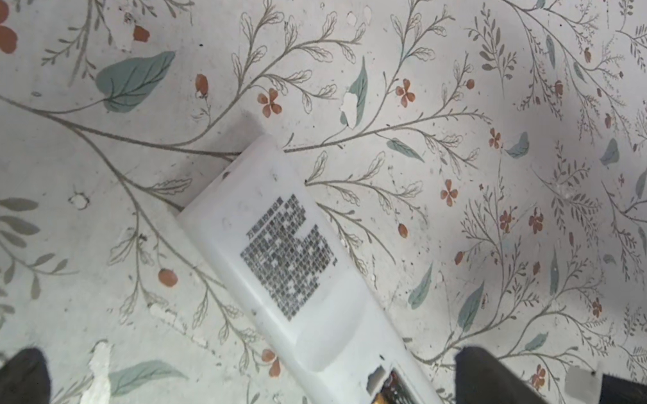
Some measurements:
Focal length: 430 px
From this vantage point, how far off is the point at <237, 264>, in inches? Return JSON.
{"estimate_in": 6.4}

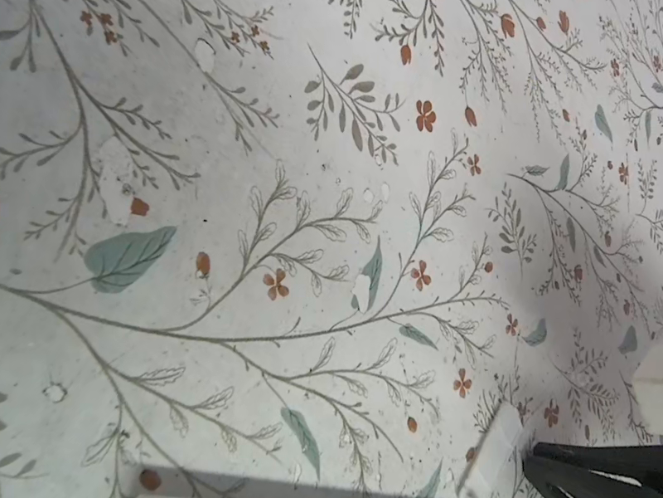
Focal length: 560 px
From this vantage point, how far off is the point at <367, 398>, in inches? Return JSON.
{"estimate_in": 10.1}

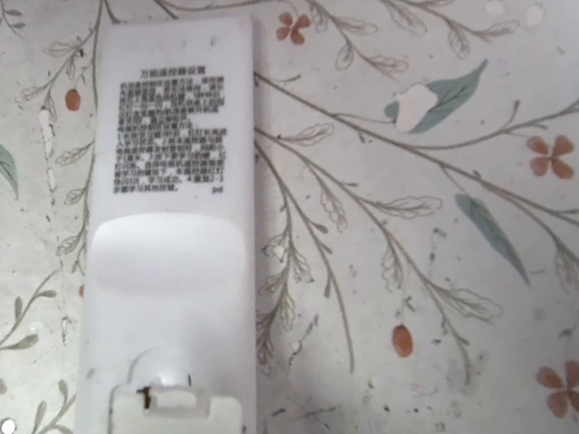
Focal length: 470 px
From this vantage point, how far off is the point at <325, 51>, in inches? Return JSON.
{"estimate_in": 6.5}

